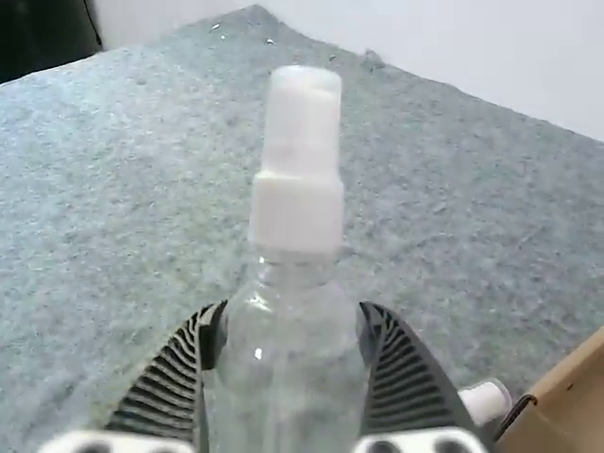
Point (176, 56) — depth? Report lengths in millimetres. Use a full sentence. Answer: The estimated depth of point (176, 56) from the camera is 592 millimetres.
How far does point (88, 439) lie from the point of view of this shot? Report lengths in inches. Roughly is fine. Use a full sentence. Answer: Point (88, 439) has a depth from the camera of 3 inches.
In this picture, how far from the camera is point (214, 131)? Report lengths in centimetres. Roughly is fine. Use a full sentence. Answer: In this image, the depth of point (214, 131) is roughly 45 centimetres.
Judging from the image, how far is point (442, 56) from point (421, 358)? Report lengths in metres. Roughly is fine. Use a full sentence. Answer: The direct distance between point (442, 56) and point (421, 358) works out to 0.49 metres.
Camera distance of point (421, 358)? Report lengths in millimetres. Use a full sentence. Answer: The depth of point (421, 358) is 102 millimetres.
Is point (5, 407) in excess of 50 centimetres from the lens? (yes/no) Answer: No
